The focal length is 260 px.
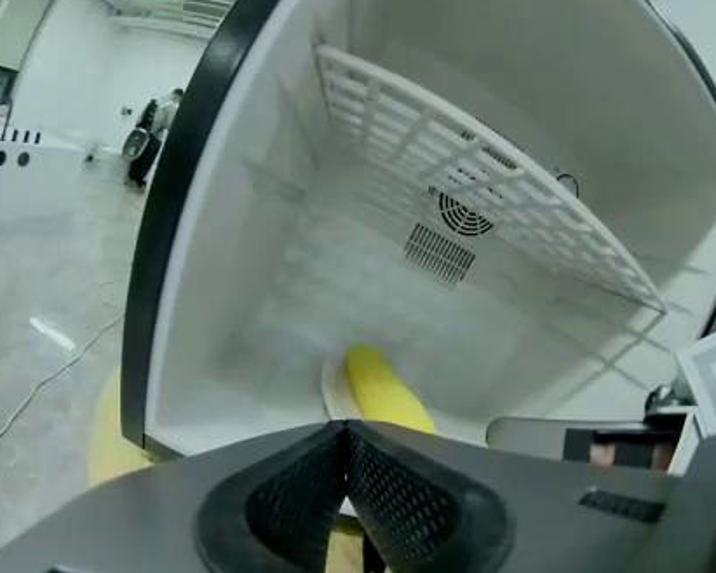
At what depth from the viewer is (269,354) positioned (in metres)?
0.270

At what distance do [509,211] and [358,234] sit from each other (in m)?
0.164

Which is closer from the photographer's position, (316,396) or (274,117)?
(274,117)

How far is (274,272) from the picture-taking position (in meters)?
0.307

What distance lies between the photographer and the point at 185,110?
3.38 inches

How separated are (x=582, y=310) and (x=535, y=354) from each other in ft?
0.274

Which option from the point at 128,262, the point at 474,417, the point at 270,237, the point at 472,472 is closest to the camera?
the point at 472,472

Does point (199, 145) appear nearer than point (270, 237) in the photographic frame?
Yes

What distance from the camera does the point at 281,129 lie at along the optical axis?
0.133 m

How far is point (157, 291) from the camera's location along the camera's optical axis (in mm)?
106

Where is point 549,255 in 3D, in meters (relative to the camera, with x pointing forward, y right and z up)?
(0.275, 0.226, 0.038)

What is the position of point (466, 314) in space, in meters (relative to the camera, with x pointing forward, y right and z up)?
(0.340, 0.145, -0.037)

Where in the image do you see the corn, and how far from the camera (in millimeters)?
(380, 384), 243 millimeters

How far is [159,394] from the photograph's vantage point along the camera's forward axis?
4.95 inches

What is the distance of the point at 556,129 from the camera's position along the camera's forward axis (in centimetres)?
26.3

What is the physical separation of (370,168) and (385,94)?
0.516 ft

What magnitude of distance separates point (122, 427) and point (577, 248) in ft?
1.280

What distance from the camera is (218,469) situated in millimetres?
61
